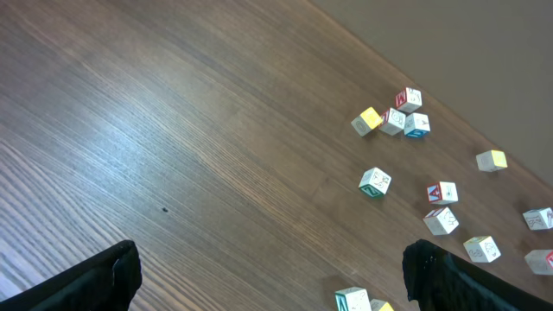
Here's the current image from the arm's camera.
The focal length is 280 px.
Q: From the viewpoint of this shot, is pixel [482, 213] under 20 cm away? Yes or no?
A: No
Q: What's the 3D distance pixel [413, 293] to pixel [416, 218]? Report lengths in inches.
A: ~15.1 in
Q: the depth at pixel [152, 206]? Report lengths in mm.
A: ~338 mm
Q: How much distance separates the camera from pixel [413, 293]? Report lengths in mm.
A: ~95 mm
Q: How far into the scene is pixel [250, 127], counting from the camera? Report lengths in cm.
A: ~41.0 cm
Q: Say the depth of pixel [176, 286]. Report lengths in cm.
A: ~31.7 cm
